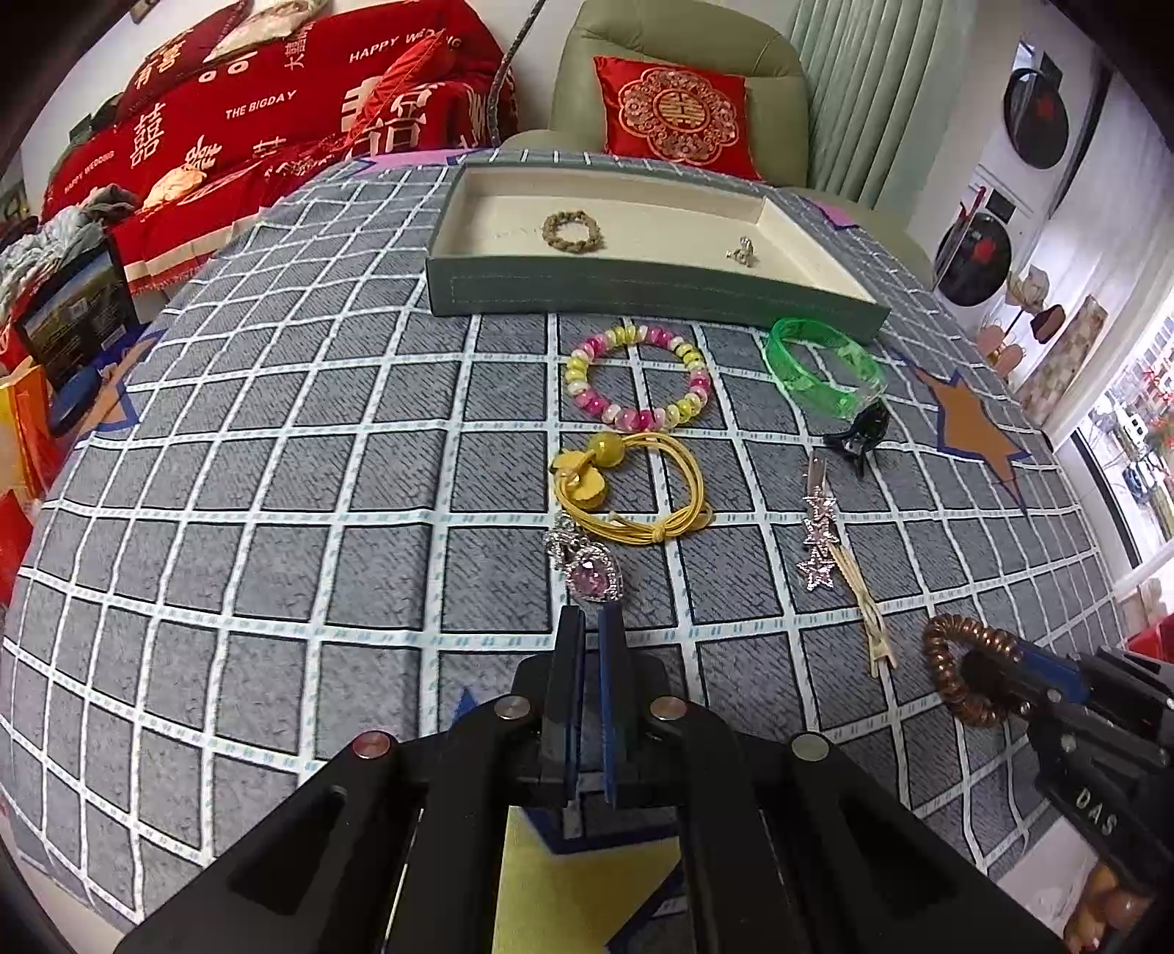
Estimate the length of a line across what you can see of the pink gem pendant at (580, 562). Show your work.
Real size ≈ 1.6 cm
Endpoints: (563, 575), (605, 546)
Apparent size = √((605 − 563)² + (575 − 546)²) = 51 px
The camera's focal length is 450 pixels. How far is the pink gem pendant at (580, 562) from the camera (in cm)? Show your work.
Depth = focal length × real size / apparent size = 450 × 1.6 / 51 = 14.1 cm
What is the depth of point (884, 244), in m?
0.693
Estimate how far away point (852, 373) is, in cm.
23.4
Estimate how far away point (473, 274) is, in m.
0.193
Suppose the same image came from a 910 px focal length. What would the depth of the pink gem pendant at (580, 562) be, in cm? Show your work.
Depth = focal length × real size / apparent size = 910 × 1.6 / 51 = 28.5 cm
